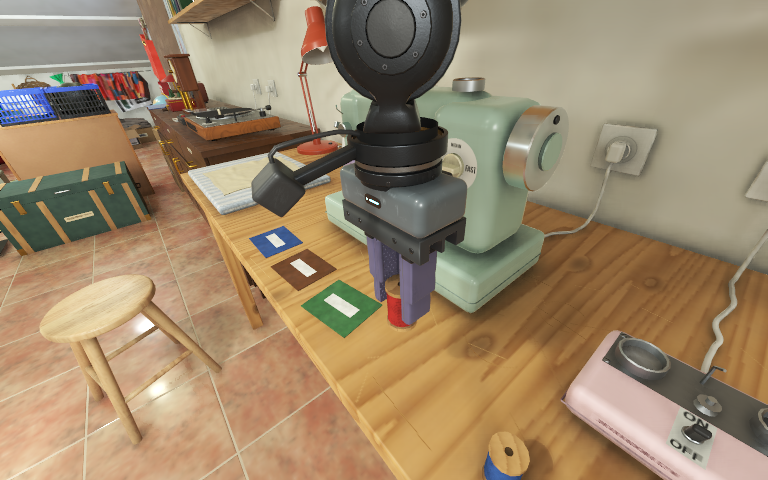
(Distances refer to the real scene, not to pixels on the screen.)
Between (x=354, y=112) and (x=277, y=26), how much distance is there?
4.093 ft

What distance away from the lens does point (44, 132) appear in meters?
2.398

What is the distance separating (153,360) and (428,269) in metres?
1.572

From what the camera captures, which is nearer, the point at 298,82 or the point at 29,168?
the point at 298,82

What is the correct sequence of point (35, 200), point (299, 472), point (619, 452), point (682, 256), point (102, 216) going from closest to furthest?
point (619, 452) < point (682, 256) < point (299, 472) < point (35, 200) < point (102, 216)

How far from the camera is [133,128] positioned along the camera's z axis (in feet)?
15.336

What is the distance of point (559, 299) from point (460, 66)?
620mm

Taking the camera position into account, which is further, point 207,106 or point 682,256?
point 207,106

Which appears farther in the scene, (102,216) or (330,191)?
(102,216)

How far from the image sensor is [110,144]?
2.679 m

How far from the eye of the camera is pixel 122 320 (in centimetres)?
91.5

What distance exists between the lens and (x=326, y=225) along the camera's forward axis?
685mm

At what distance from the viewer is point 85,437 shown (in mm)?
1051

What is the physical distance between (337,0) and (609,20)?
2.014ft

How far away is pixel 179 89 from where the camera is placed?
6.497 feet

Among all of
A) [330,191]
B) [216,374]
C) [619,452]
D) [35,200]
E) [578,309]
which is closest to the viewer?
[619,452]

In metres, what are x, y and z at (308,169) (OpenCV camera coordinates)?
(-0.047, -0.044, 0.186)

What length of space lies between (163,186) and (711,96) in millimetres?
3970

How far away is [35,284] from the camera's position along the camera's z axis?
71.94 inches

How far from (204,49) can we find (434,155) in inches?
122.38

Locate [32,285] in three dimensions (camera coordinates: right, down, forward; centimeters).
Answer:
(-213.0, 27.6, 182.0)

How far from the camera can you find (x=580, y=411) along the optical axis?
0.290 metres

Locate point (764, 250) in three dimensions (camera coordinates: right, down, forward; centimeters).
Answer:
(60.5, 1.7, 47.7)
